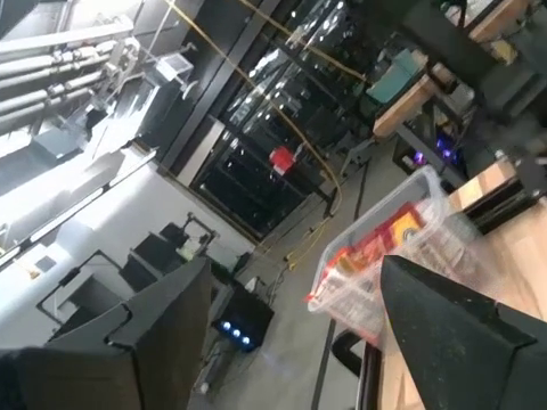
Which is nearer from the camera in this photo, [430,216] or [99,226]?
[430,216]

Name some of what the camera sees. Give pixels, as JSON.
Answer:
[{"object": "clear bin", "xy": [354, 298]}]

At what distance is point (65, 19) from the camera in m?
2.894

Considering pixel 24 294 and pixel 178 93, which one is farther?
pixel 178 93

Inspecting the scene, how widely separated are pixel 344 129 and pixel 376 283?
4.220 meters

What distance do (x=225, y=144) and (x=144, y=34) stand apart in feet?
5.344

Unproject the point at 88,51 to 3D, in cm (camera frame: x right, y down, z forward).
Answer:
(-167.9, -139.0, 331.0)

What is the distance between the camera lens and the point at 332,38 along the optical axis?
164.47 inches

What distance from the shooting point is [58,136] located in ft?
11.567

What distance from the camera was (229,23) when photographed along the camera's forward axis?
4438 mm

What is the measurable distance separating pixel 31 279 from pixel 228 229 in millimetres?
2470

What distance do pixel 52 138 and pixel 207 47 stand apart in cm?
217.2

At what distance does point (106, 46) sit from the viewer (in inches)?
138.06

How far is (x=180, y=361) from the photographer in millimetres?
78

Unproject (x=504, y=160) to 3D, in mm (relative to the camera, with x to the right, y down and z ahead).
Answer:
(429, -84, 688)

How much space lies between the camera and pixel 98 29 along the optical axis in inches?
125.54

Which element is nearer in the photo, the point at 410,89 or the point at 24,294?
the point at 410,89

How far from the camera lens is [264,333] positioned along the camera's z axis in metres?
3.623
